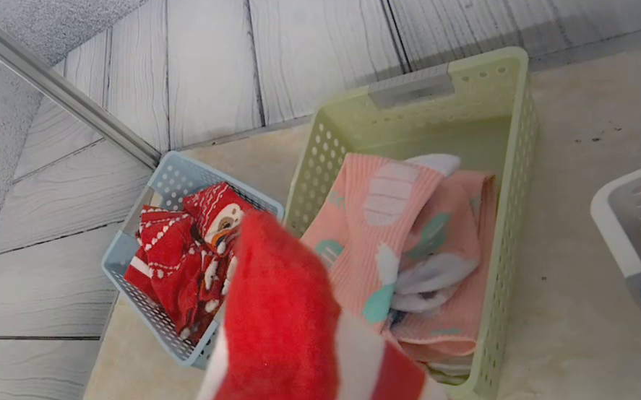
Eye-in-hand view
camera range to point (363, 1): 23.5 in.
depth of point (174, 85): 29.5 in.
measured depth of point (170, 381): 24.8 in.
lens-to-point (325, 166) distance: 23.7 in.
point (225, 128) range from camera: 32.4 in.
camera-nearest of point (343, 132) and point (113, 177): Point (343, 132).
